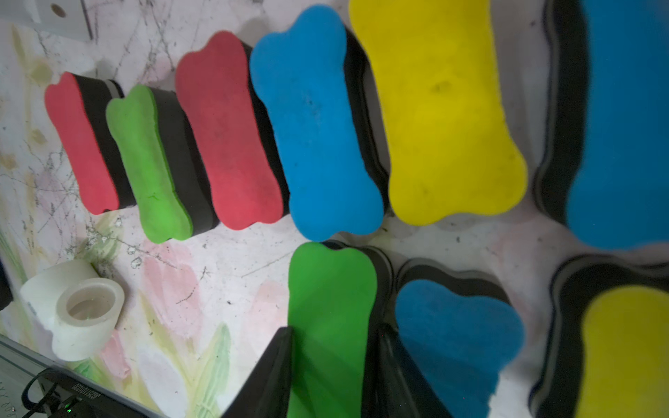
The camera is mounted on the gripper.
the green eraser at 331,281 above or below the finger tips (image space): above
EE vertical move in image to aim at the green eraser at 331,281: up
